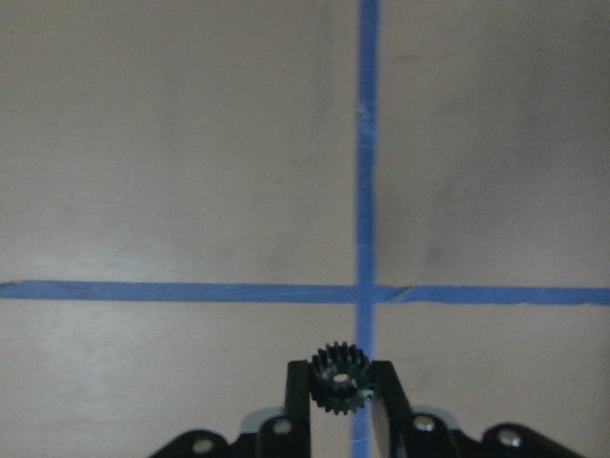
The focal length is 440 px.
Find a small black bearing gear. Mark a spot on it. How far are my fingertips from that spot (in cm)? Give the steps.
Where the fingertips would meet: pixel (339, 388), depth ≈ 16.0 cm
Small black bearing gear: pixel (339, 369), depth ≈ 14.2 cm
Forward = object depth - fingertip depth = 14.2 - 16.0 = -1.8 cm
Right of the fingertips ≈ -0.1 cm
Down from the fingertips ≈ -1.2 cm
Distance = √(forward² + right² + down²) = √((-1.8)² + (-0.1)² + (-1.2)²) = 2.2 cm
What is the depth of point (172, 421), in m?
0.242
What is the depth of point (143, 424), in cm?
24.1
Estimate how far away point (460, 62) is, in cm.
22.3
